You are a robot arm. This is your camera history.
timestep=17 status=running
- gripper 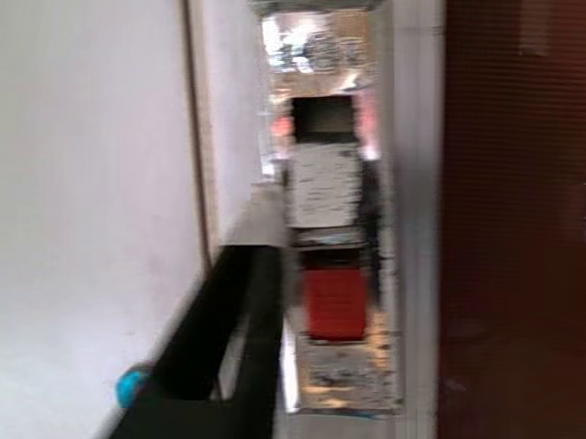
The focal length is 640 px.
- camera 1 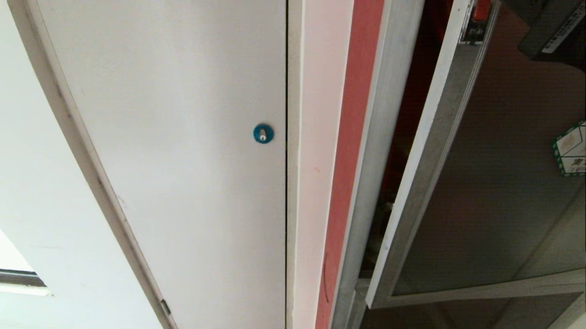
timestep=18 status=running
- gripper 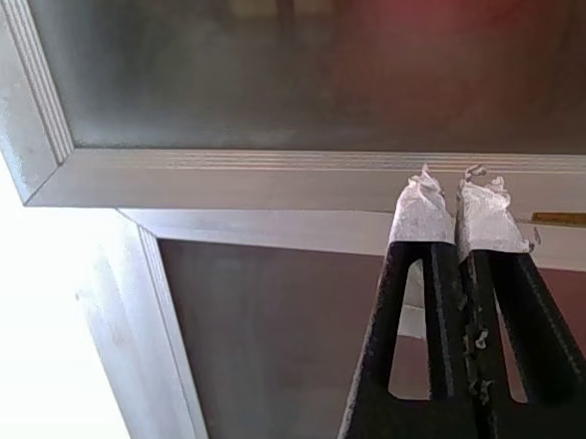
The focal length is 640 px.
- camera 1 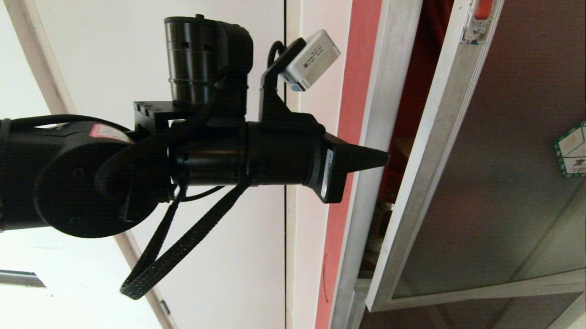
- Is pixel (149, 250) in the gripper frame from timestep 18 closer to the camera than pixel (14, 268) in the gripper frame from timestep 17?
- Yep.
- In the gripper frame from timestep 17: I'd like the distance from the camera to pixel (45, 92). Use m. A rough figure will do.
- Approx. 0.47 m.
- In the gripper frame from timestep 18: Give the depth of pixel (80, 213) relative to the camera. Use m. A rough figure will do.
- Approx. 0.42 m.
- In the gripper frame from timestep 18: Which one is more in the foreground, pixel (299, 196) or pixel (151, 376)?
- Pixel (299, 196).
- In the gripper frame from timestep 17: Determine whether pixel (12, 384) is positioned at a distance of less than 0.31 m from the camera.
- Nope.
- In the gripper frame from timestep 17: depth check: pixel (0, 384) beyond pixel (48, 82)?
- Yep.
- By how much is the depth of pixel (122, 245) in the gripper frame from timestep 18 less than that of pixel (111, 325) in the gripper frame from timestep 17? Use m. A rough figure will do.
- 0.08 m.
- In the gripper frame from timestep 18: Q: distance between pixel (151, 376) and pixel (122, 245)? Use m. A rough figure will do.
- Approx. 0.13 m.
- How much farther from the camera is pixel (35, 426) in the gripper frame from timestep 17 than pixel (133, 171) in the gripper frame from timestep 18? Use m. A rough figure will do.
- 0.16 m.
